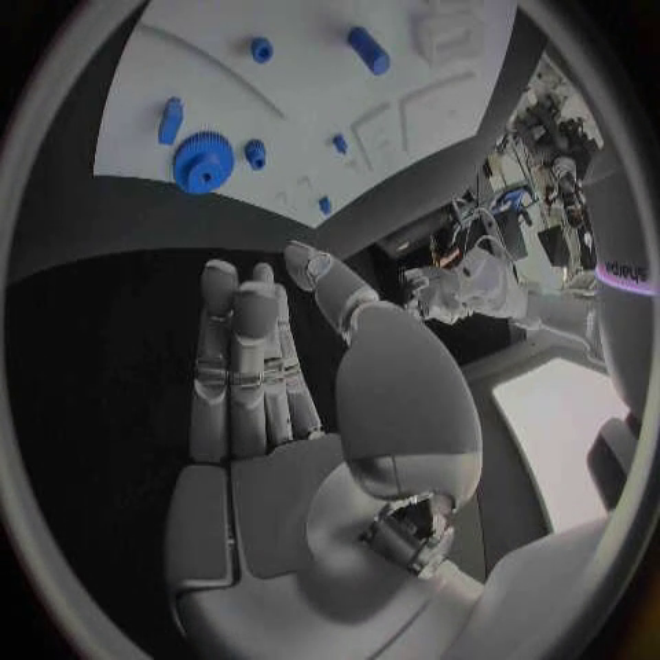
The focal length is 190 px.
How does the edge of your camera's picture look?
The picture is circular, with a rim around it and dark corners.
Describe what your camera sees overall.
A grey robotic hand with several fingers fills the middle of a round, fisheye-like view. Beyond it is a pale surface with scattered blue parts, including a large toothed gear. On the right there is another robotic hand and arm, with cluttered equipment in the background.
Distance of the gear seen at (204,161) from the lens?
roughly 4.5 inches
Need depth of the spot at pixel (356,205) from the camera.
roughly 15.5 inches
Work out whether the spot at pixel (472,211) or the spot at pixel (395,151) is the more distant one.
the spot at pixel (472,211)
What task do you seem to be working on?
Handling or assembling small parts
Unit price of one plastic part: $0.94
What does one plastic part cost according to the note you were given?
One plastic part costs $0.94.
